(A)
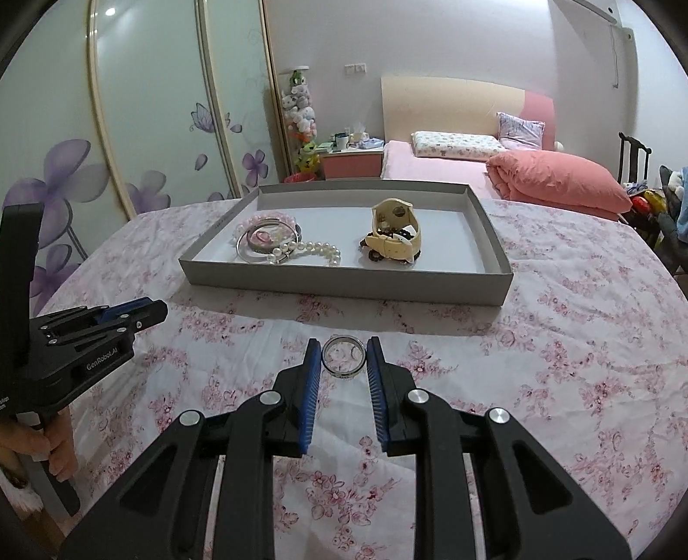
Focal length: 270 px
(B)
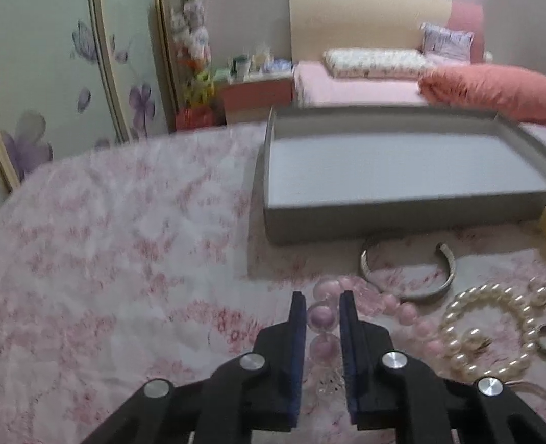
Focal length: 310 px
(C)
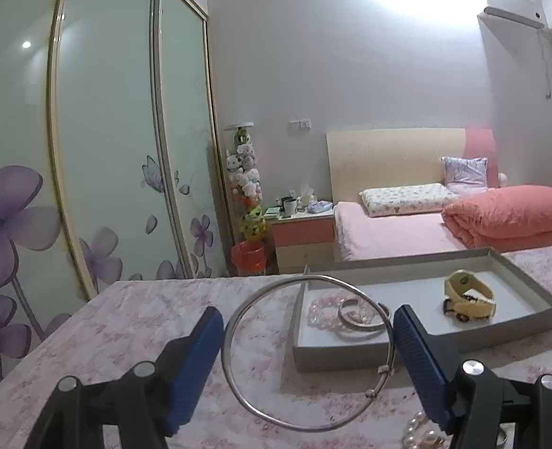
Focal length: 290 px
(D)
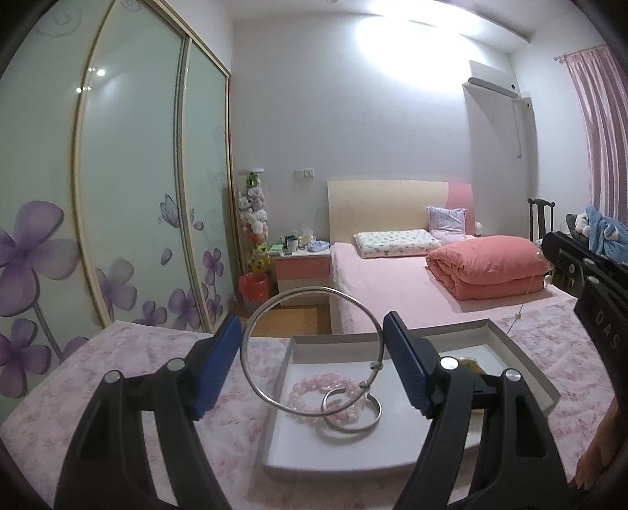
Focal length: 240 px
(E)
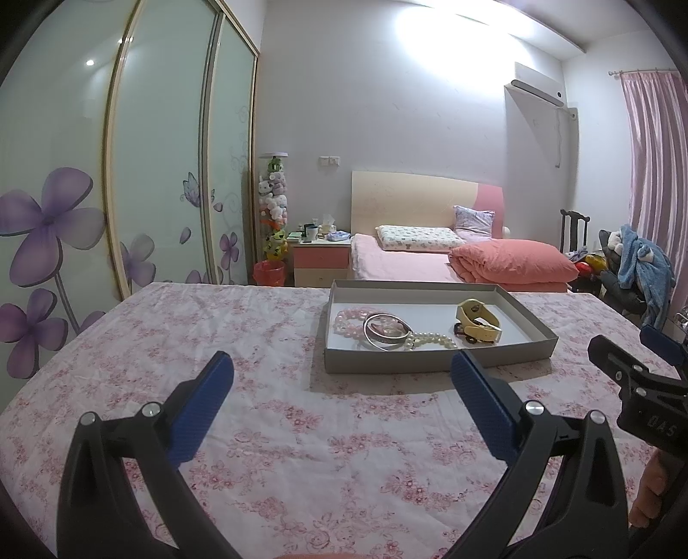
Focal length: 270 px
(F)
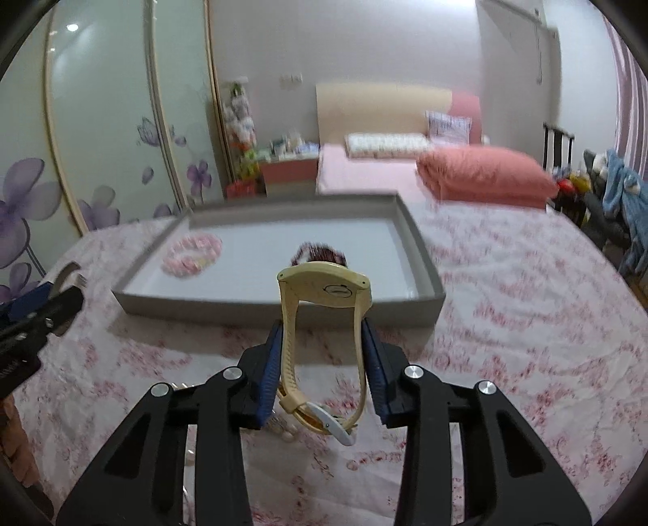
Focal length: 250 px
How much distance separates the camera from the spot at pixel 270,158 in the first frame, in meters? 1.932 metres
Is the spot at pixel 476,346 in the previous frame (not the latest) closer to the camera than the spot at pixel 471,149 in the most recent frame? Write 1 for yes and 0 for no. 1
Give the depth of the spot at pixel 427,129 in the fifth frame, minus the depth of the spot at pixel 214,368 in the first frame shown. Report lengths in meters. 1.813 metres
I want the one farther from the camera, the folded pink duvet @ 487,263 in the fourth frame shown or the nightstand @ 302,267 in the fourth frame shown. the nightstand
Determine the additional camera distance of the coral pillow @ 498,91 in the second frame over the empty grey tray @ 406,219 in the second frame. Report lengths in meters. 0.701 metres
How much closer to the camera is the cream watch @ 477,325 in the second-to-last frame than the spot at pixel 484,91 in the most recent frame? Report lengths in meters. 1.197 metres
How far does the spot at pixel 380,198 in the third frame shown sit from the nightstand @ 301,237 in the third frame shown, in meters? 0.617 metres
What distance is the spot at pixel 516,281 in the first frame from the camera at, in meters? 0.221 metres
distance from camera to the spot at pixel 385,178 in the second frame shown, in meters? 0.283 metres
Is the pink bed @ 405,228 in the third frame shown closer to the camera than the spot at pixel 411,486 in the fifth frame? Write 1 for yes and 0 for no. 0
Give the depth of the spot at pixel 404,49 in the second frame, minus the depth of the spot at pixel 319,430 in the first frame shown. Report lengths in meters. 1.675 metres
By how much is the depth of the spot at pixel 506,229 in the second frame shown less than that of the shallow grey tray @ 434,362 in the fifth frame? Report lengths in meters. 0.067 metres
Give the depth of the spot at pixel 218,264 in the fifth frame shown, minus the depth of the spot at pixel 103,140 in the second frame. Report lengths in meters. 0.330 metres
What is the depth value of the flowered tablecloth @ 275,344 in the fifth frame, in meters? 0.331 metres
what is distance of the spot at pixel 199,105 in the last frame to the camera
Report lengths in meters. 1.488 metres
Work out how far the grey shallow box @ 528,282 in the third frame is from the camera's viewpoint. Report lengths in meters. 0.280 metres
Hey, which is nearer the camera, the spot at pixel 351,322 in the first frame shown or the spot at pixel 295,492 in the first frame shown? the spot at pixel 295,492 in the first frame shown
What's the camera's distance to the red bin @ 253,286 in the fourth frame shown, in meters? 1.872 metres
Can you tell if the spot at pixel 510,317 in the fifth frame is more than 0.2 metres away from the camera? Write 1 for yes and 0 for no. 1
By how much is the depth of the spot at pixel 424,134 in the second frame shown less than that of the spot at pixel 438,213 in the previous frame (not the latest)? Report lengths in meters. 1.831 metres
